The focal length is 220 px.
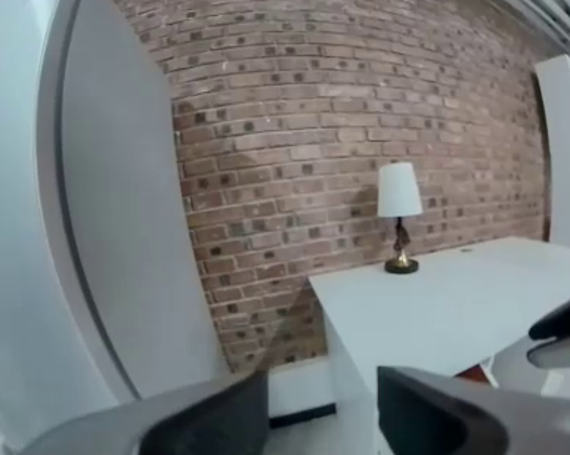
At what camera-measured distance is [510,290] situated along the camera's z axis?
41.8 cm

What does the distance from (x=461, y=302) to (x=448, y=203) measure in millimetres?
594

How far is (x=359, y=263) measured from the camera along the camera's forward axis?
2.748 ft

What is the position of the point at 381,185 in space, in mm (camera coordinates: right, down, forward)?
(319, -147, 705)

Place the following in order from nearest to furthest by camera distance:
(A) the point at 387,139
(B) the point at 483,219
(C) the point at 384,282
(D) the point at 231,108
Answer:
1. (C) the point at 384,282
2. (D) the point at 231,108
3. (A) the point at 387,139
4. (B) the point at 483,219

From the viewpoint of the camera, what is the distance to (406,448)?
0.159 feet

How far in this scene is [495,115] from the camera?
33.07 inches

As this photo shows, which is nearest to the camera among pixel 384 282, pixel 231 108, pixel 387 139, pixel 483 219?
pixel 384 282

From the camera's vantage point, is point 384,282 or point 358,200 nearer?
point 384,282

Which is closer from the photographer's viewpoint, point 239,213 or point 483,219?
point 239,213

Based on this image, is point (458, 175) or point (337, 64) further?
point (458, 175)

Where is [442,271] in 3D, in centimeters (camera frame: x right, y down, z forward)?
(54.2, 14.0, 64.7)

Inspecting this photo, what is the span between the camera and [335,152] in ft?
2.595

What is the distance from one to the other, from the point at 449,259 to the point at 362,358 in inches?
26.31

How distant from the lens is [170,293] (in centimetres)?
47.7

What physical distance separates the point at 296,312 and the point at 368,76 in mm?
978

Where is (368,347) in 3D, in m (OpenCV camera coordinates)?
(0.155, 0.226, 0.362)

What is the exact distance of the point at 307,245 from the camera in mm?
811

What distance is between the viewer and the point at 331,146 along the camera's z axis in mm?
787

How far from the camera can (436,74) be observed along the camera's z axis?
0.793m

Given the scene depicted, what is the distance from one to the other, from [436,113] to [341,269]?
80.8cm

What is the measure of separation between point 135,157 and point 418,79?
3.492ft

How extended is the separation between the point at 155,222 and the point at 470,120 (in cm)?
132.2
